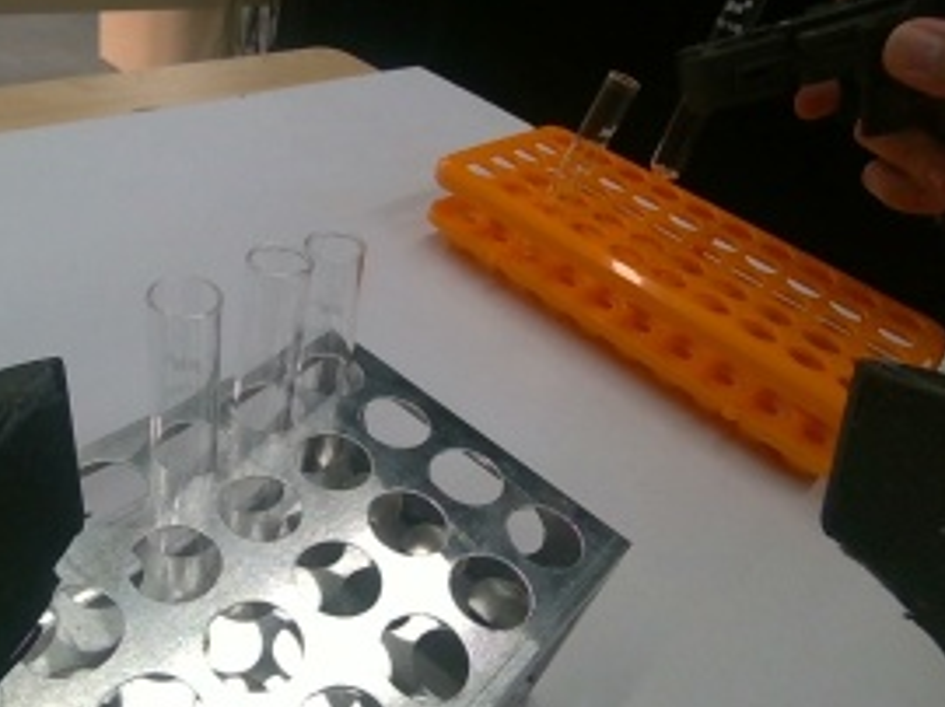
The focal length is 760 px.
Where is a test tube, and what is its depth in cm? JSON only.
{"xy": [183, 295], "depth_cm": 15.6}
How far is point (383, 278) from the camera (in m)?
0.388
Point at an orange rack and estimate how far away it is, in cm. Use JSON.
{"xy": [750, 323], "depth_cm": 33.6}
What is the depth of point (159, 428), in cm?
17.2
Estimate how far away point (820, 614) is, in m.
0.279
